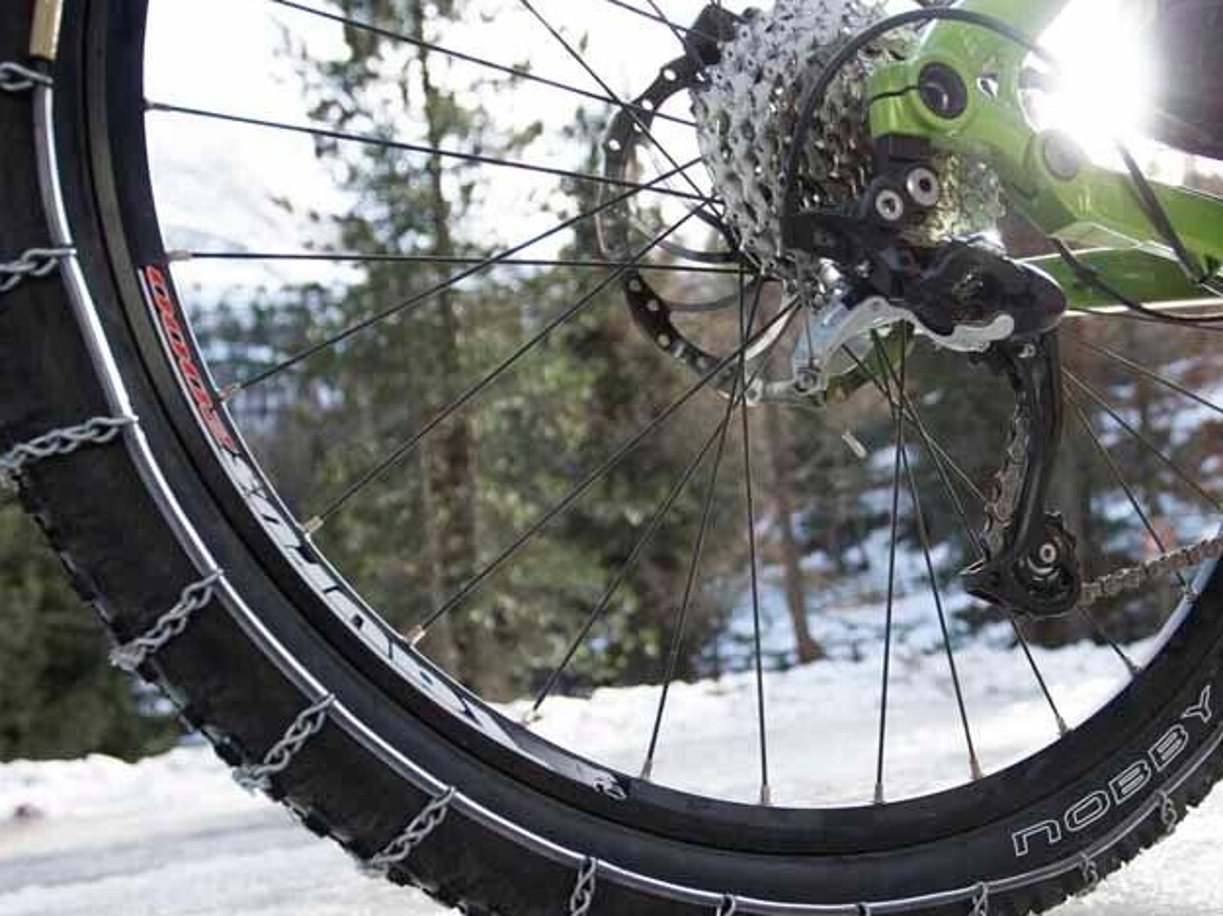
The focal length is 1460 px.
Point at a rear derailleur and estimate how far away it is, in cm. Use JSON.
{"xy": [975, 329], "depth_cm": 58.2}
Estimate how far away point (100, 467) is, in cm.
47.5
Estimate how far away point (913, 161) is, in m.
0.585
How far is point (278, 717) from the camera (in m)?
0.486
